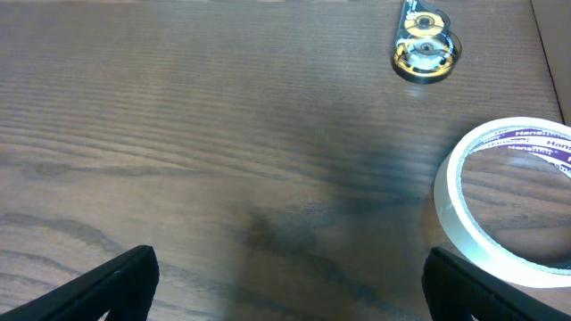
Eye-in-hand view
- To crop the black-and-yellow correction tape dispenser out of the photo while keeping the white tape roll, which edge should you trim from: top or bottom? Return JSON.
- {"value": "top"}
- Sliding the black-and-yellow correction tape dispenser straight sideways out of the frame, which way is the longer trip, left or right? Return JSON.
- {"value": "left"}
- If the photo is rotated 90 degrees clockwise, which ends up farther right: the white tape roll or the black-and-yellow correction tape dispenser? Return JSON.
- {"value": "the black-and-yellow correction tape dispenser"}
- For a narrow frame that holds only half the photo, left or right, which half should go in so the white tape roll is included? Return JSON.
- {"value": "right"}
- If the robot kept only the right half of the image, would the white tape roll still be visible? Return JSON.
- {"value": "yes"}
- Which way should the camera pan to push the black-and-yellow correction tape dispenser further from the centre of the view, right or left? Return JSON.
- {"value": "left"}
